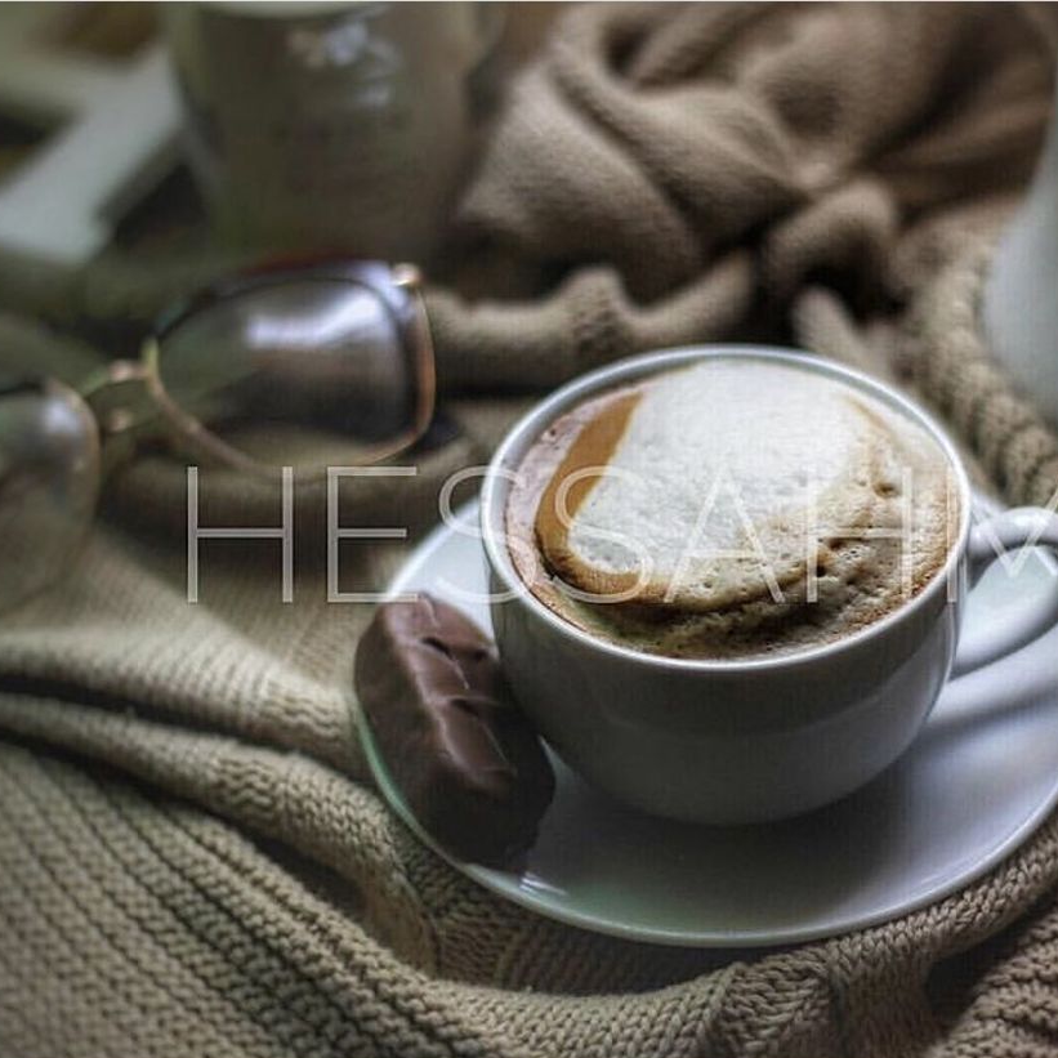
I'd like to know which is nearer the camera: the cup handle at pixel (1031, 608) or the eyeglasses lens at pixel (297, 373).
The cup handle.

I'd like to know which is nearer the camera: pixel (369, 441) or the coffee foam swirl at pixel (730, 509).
The coffee foam swirl at pixel (730, 509).

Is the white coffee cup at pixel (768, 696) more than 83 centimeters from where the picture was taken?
No.

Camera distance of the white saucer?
46.7 centimeters.

